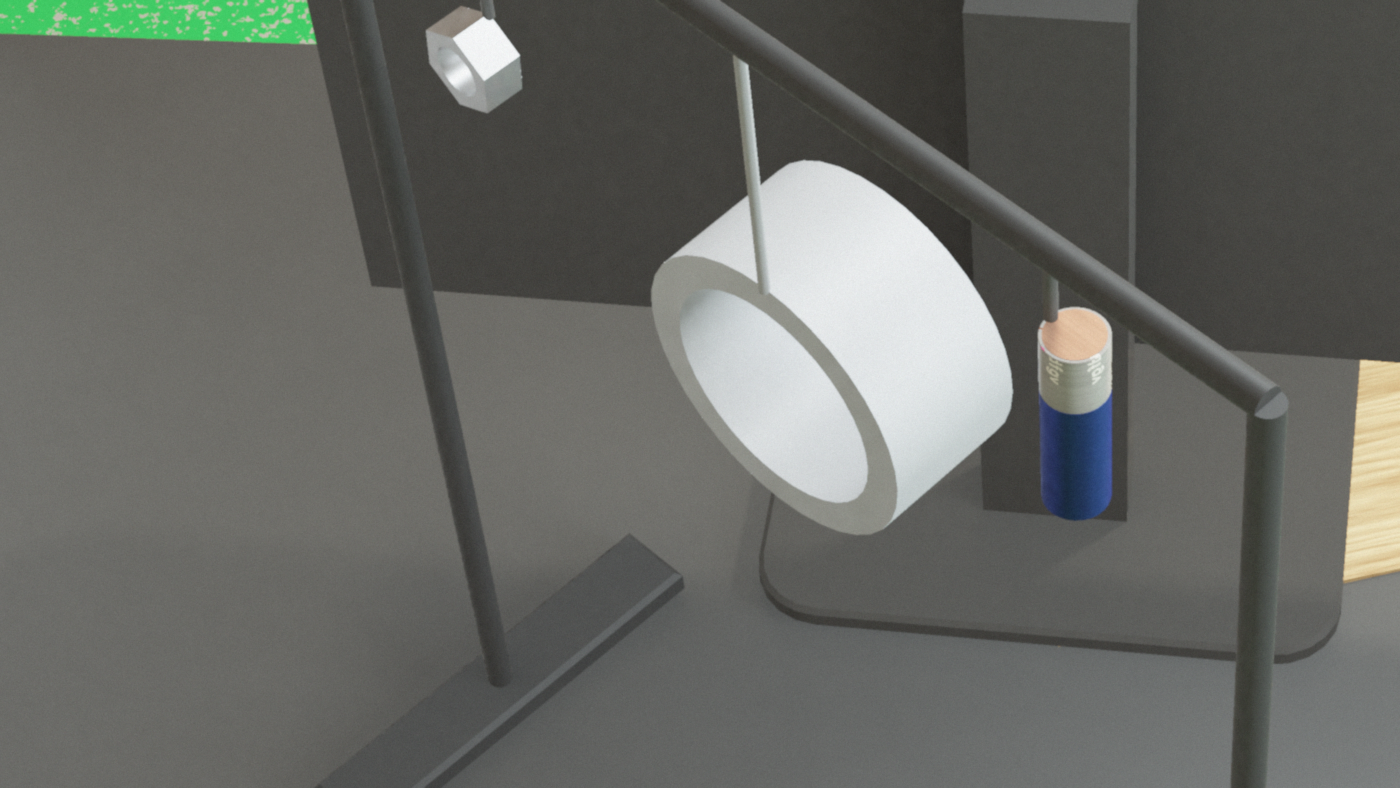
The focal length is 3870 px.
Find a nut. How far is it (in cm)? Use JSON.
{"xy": [474, 59], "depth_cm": 110.3}
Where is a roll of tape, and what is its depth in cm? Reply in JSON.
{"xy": [857, 328], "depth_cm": 107.6}
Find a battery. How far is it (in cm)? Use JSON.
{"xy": [1075, 413], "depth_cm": 97.0}
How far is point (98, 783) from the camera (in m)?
1.45
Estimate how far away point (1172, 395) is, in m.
1.51
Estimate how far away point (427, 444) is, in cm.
153.9
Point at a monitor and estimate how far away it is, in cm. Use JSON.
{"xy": [1071, 126], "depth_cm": 130.6}
